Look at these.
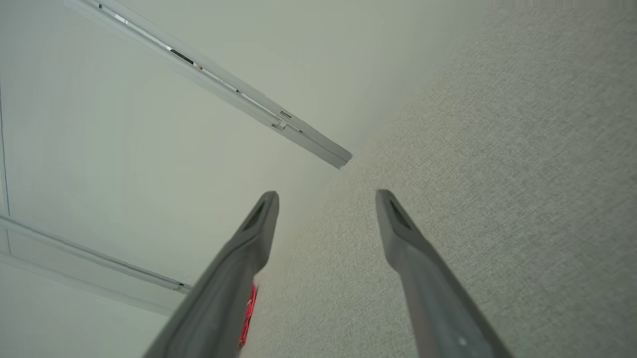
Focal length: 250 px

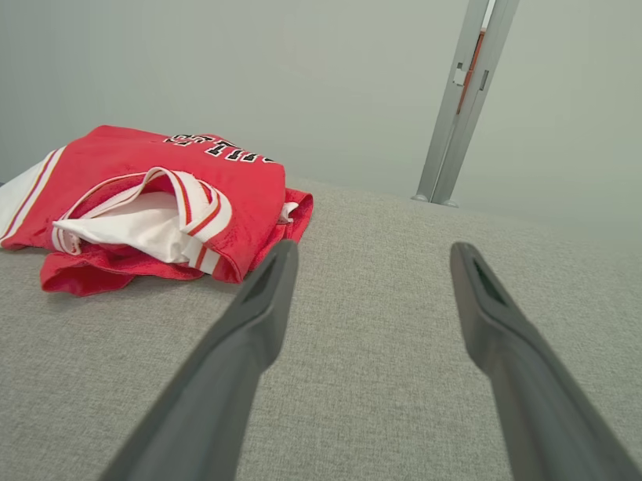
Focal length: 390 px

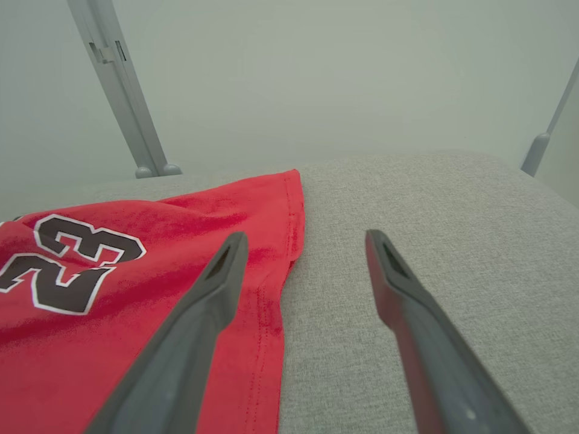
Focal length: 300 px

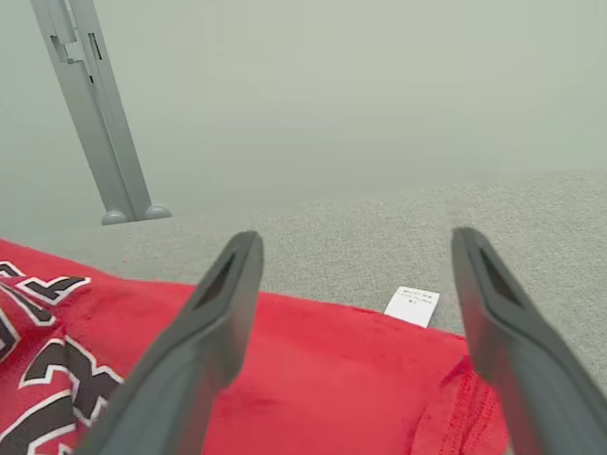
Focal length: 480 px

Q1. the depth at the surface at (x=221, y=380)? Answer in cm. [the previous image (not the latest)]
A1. 17.9 cm

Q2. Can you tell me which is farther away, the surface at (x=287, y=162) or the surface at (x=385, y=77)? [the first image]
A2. the surface at (x=287, y=162)

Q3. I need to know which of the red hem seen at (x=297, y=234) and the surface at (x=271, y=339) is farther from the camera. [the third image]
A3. the red hem seen at (x=297, y=234)

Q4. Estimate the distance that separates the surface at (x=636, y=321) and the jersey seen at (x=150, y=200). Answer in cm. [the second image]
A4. 41.0 cm

